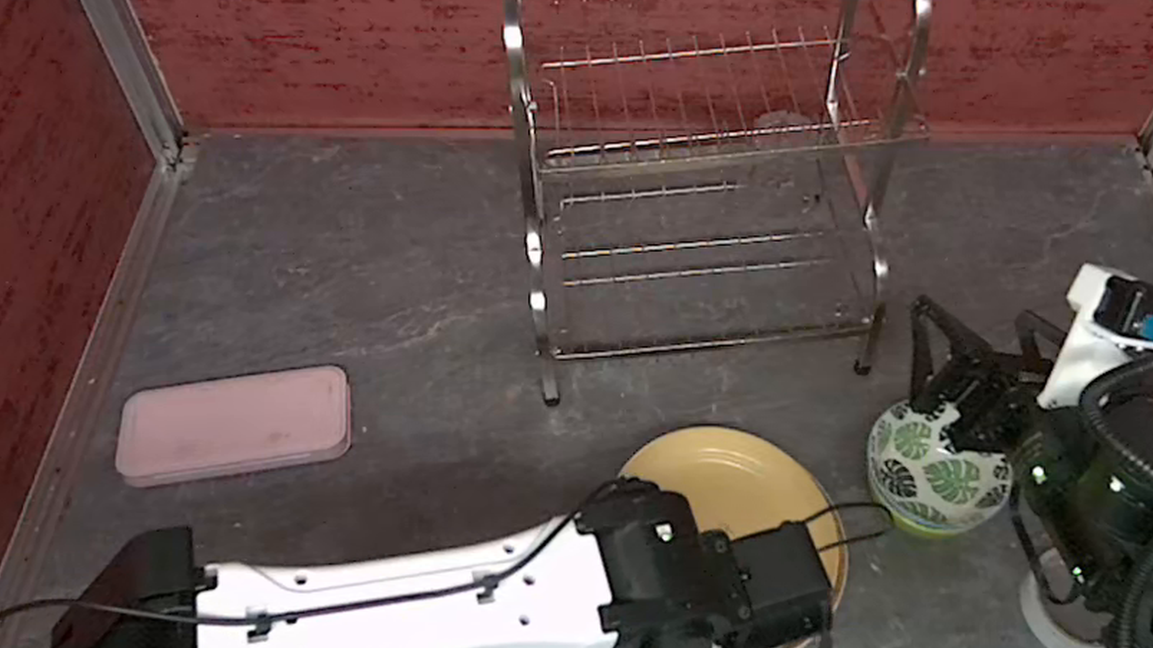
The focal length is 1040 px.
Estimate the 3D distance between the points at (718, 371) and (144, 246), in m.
0.663
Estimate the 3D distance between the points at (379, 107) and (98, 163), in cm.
31.0
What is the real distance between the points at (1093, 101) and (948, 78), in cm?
18.7
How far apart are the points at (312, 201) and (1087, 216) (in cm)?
87.7
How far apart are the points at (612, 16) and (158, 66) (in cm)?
52.6
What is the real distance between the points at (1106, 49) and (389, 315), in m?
0.844
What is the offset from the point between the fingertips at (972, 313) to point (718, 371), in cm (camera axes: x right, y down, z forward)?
-15.2, 7.9, 29.3
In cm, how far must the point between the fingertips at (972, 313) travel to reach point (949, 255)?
42.1
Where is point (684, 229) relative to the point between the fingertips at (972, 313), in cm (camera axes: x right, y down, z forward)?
-17.9, -6.3, 40.2
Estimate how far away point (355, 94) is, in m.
1.227
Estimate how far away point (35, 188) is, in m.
0.998
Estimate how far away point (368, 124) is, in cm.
126.4
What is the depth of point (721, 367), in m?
1.036
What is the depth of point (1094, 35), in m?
1.155
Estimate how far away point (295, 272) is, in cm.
110.8
